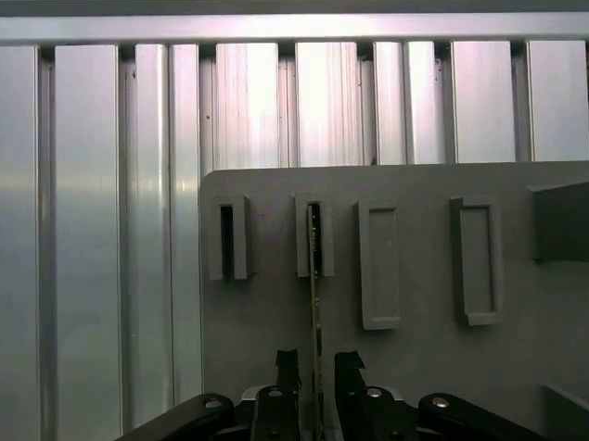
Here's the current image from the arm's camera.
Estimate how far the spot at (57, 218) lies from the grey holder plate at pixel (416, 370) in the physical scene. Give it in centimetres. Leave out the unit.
18.8
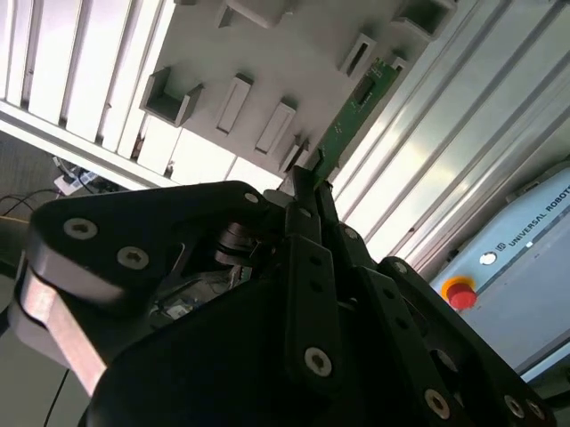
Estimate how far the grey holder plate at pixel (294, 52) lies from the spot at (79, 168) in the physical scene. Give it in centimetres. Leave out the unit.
126.0
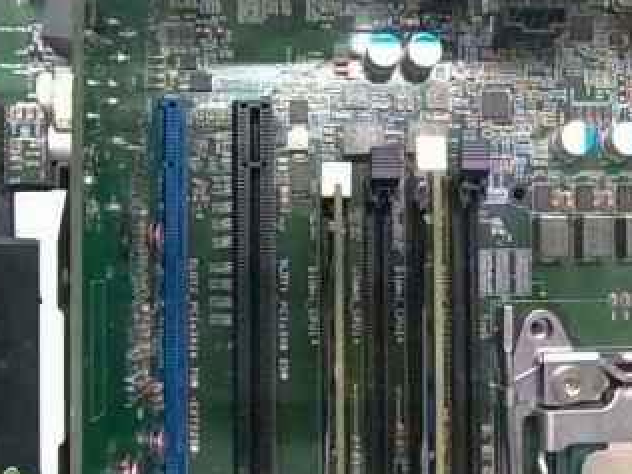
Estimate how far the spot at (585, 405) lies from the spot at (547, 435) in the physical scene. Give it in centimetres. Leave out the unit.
1.2
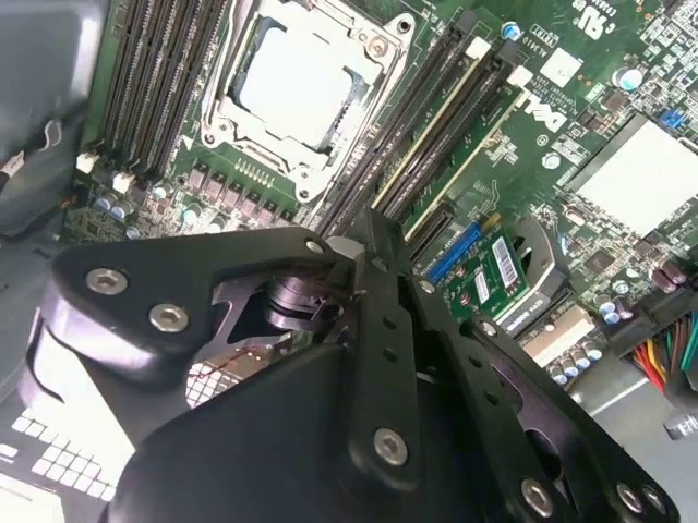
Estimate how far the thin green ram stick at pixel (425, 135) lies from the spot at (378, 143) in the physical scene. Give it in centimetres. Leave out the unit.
2.3
